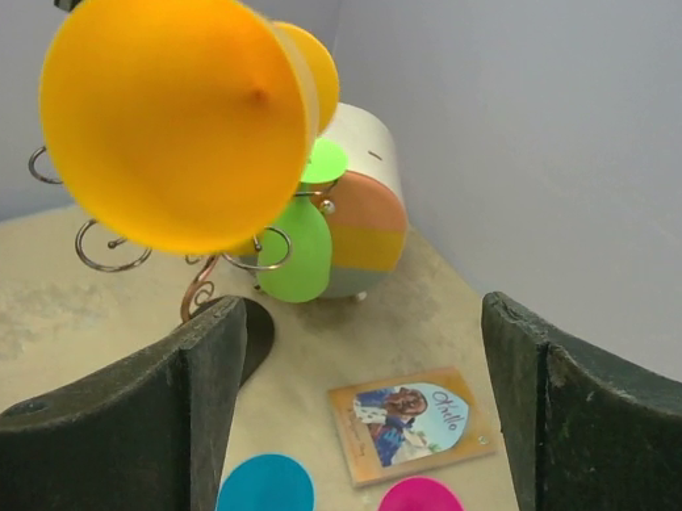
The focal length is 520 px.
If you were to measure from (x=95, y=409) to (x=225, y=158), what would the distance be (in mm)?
102

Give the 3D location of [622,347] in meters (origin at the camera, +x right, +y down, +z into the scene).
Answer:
(0.379, 0.124, 0.675)

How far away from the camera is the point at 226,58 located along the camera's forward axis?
0.151 metres

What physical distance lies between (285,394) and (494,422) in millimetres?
287

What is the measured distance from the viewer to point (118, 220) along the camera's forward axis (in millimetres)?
169

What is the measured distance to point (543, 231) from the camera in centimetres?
72.7

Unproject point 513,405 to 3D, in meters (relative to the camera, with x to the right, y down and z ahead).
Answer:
(0.040, 0.035, 0.119)

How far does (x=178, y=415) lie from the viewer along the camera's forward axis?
0.316ft

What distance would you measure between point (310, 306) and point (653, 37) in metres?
0.561

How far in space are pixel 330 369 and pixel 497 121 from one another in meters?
0.429

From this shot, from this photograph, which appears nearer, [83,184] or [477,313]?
[83,184]

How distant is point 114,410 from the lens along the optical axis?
0.245ft

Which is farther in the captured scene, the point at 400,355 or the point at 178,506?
the point at 400,355

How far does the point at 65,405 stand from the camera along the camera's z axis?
76 millimetres

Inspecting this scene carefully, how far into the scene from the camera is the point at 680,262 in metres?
0.579

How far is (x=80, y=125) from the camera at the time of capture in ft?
0.520

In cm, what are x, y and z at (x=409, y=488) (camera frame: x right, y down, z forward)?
(6.3, 21.3, 47.3)

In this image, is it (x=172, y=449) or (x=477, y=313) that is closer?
(x=172, y=449)

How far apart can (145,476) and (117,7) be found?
0.129 m

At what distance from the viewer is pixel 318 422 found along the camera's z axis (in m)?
0.667

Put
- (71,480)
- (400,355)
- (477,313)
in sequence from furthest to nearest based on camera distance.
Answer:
(477,313) > (400,355) > (71,480)

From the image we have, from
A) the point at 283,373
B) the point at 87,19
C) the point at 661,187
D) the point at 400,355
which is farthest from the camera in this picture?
the point at 400,355

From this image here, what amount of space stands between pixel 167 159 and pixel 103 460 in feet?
0.364
